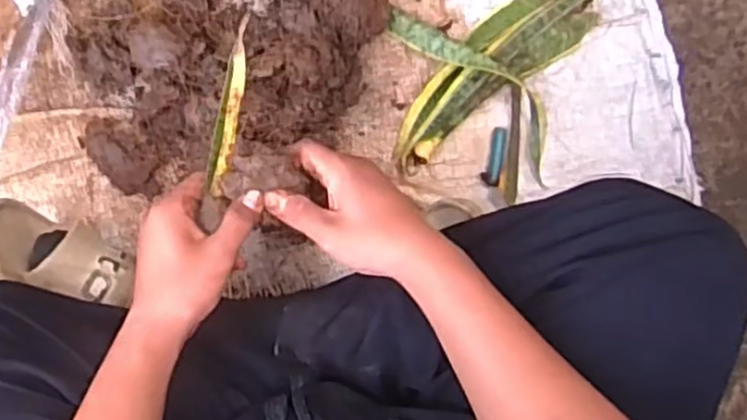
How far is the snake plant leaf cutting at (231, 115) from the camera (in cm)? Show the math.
Endpoints: (248, 12), (213, 197)
Physical span ≈ 13.7 cm
Span in the image = √((248 − 213)² + (197 − 12)²) = 188 px
Focal length ≈ 710 px
Depth = focal length × physical span ÷ span in the image = 710 × 13.7 ÷ 188 = 51.7 cm
